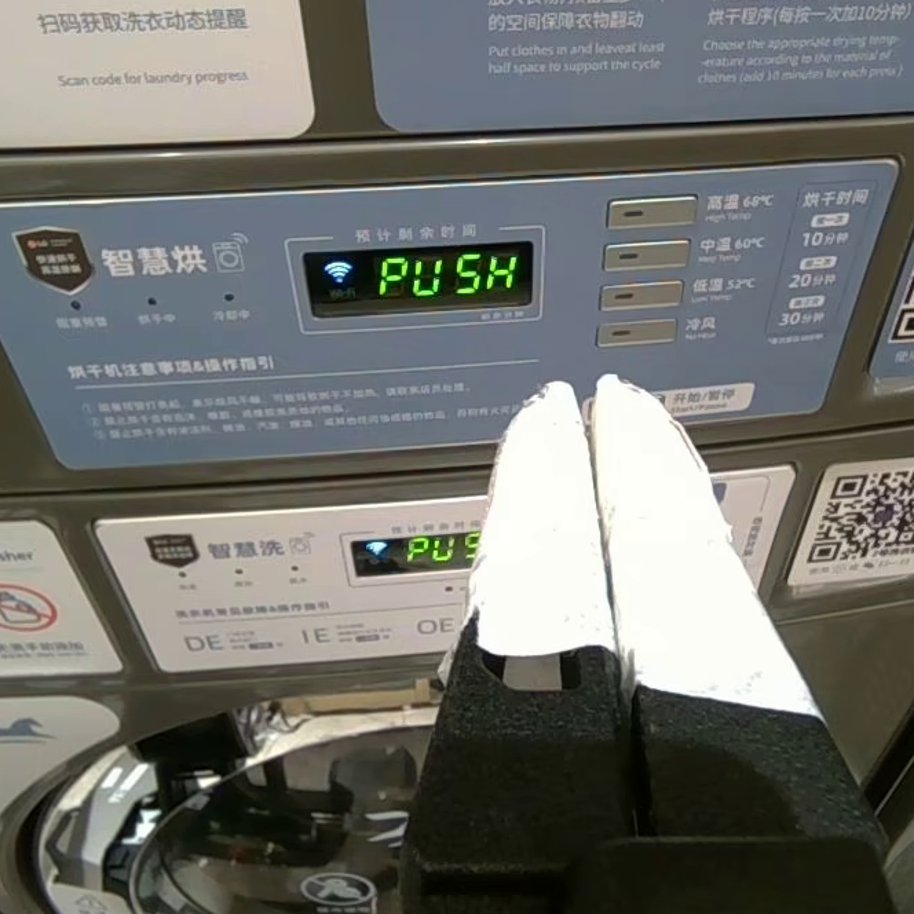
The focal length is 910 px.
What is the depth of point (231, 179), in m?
0.249
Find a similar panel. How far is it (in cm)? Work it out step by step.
Pixel: (401, 304)
Edge pixels: (0, 338), (858, 297)
Span in pixels = √((858 − 0)² + (338 − 297)²) = 859 px
True span ≈ 27.9 cm
Distance from the camera = focal length × true span / span in pixels = 910 × 27.9 / 859 = 29.6 cm
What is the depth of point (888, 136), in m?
0.268
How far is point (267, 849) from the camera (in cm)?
59.8
